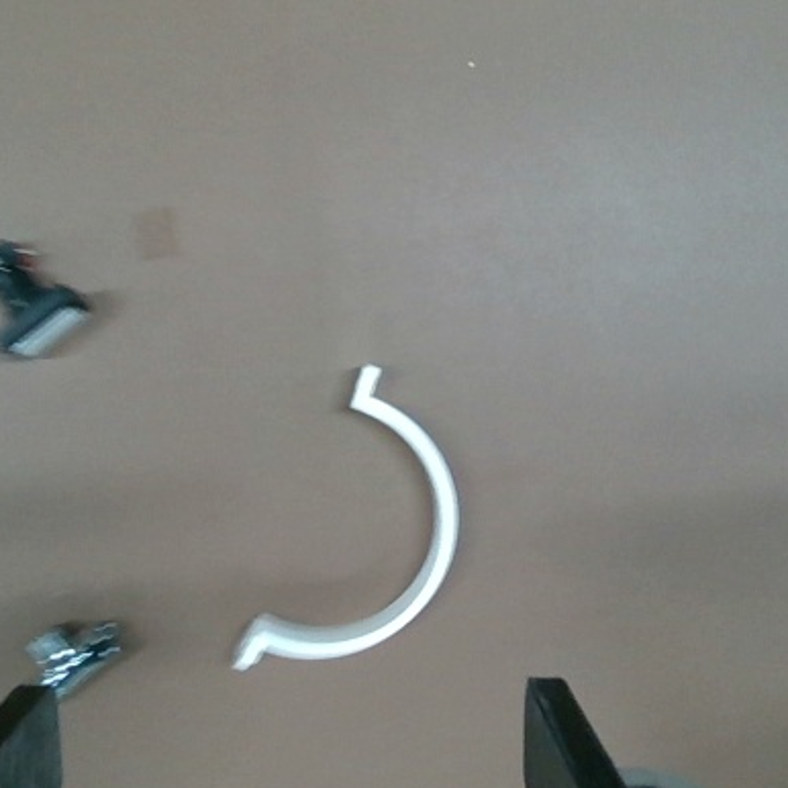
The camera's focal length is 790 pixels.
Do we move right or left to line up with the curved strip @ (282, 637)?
left
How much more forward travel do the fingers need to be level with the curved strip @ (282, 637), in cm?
30.2
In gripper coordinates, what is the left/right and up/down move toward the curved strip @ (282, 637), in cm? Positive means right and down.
-2.8, 10.7
